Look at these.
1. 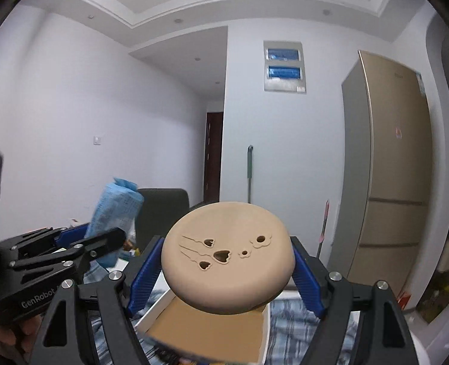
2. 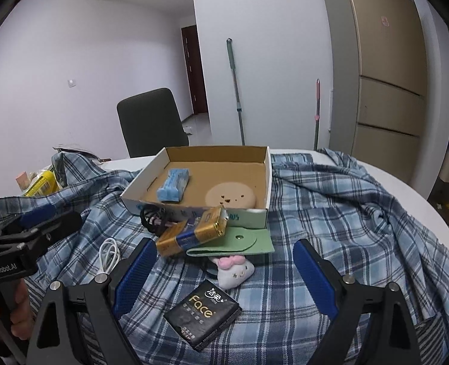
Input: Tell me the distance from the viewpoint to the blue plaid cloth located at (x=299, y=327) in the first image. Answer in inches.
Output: Around 10.9 inches
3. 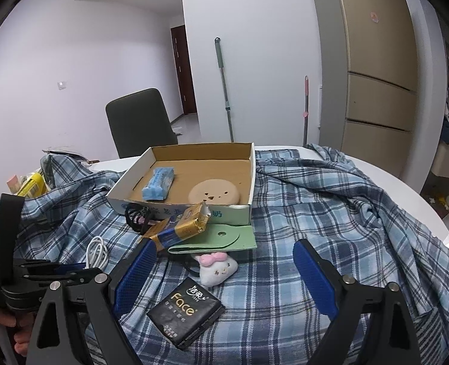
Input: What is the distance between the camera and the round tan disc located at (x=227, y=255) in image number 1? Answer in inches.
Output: Around 3.7 inches
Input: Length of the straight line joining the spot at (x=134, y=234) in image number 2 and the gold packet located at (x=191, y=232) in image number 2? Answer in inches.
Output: Around 5.4 inches
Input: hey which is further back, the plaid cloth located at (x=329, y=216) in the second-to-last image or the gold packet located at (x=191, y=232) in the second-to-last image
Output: The plaid cloth
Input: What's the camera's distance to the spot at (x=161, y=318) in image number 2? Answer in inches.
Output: Around 5.9 inches
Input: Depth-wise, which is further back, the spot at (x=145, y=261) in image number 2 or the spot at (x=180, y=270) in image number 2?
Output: The spot at (x=180, y=270) in image number 2
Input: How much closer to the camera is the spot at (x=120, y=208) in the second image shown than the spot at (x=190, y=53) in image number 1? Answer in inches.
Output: 62.5 inches
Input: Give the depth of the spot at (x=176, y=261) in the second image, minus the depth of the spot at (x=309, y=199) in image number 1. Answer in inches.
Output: -41.3 inches
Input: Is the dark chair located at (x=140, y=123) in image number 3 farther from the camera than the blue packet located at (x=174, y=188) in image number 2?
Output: Yep
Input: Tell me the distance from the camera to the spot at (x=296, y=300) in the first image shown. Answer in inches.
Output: Around 15.5 inches
